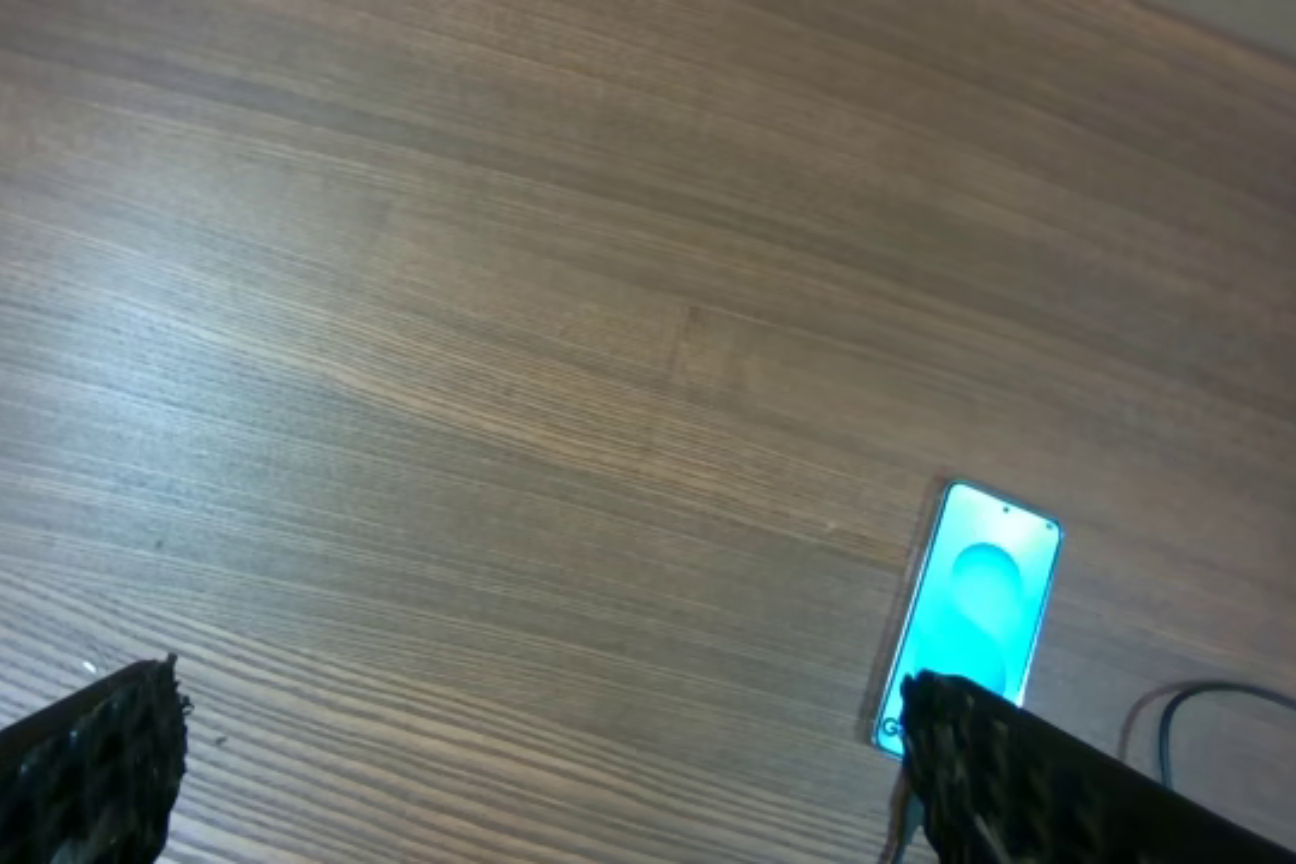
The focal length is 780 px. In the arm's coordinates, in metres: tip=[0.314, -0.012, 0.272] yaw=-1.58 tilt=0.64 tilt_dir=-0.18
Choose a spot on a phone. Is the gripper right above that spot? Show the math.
Phone: pixel (973, 610)
Going straight down, the gripper lands at: (481, 603)
Error right in the image ≈ 0.256 m
Error up in the image ≈ -0.002 m
Image right, in the arm's axes = (cos(yaw), sin(yaw)) = (cos(-1.58), sin(-1.58)) = (-0.009, -1.000)
Image up, in the arm's axes = (-sin(yaw), cos(yaw)) = (1.000, -0.009)
Move = error right × image right + error up × image up = 0.256 × (-0.009, -1.000) + (-0.002) × (1.000, -0.009) = (-0.004, -0.256) m
Target = tip + move = (0.314, -0.012) + (-0.004, -0.256) = (0.310, -0.268) m
Distance to move = √((-0.004)² + (-0.256)²) = 0.256 m
Lined up (within 0.02 m)? 0.256 ≥ 0.02, so no
